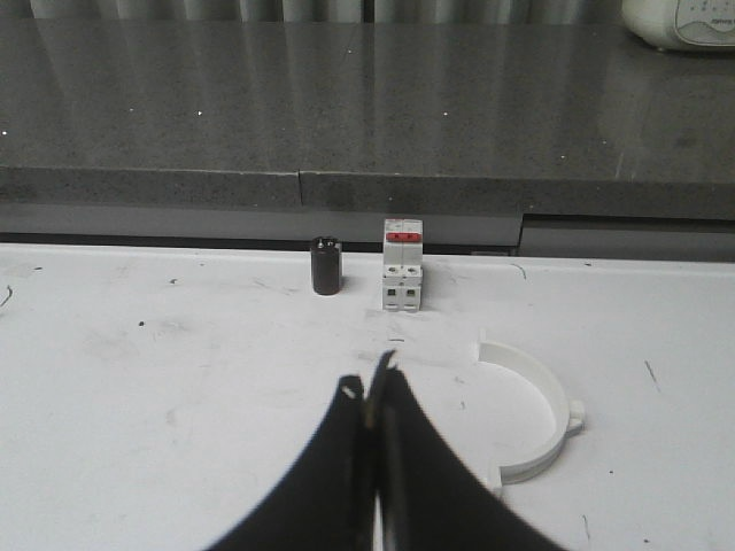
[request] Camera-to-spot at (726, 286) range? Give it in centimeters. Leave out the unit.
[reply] 56.0
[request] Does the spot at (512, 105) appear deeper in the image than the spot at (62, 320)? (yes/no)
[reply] yes
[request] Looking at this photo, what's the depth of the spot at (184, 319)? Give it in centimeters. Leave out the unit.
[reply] 52.6
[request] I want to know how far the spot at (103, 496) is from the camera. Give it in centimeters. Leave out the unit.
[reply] 38.0
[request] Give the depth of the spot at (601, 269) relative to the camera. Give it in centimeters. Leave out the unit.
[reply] 58.4
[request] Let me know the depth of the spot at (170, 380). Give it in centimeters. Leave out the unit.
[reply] 46.4
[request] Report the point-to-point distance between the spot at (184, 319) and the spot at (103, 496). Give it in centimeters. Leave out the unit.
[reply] 17.9
